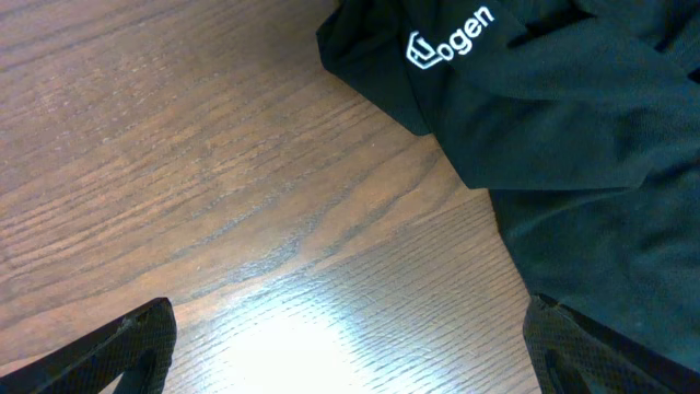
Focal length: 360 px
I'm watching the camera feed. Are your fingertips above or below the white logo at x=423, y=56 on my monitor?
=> Below.
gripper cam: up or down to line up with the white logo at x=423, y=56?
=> Up.
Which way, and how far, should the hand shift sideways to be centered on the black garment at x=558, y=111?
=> Right by 123 mm.
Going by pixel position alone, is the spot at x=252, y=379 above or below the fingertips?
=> Below.
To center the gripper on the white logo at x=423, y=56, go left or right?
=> Right.
